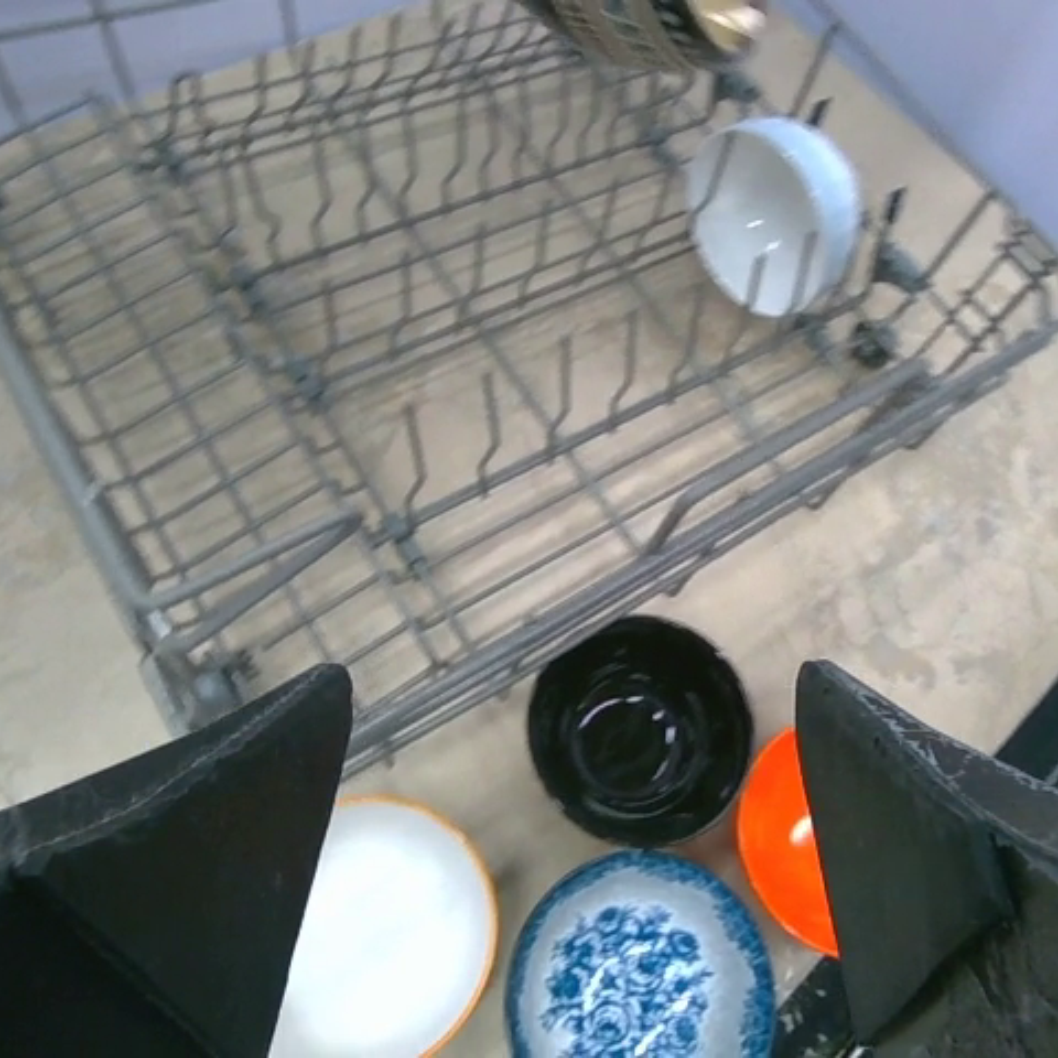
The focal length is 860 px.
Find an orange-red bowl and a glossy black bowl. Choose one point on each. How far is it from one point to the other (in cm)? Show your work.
Orange-red bowl: pixel (776, 847), depth ≈ 43.1 cm
Glossy black bowl: pixel (640, 715), depth ≈ 45.6 cm
Difference in the image plane ≈ 9.2 cm
Depth difference = 45.6 − 43.1 = 2.5 cm
Distance = √(difference in the image plane² + depth difference²) = √(9.2² + 2.5²) = 9.5 cm
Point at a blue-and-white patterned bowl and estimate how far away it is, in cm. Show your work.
Location: (640, 959)
Edge pixels: (514, 954), (765, 954)
Size in pixels = 765 − 514 = 251 px
True size ≈ 11.2 cm
Depth = focal length × true size ÷ size in pixels = 860 × 11.2 ÷ 251 = 38.4 cm
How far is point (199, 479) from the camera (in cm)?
48.0
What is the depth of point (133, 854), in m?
0.081
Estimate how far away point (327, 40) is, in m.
0.646
